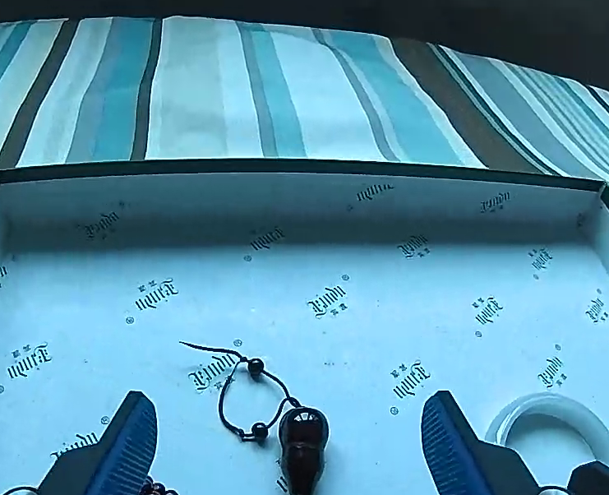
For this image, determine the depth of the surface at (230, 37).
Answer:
392 millimeters
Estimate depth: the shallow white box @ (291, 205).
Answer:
235 millimeters
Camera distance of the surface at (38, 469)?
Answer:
143 millimeters
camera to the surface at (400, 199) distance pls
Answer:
246 millimeters
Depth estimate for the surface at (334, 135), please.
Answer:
312 millimeters
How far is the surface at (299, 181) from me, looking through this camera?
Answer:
228 millimeters
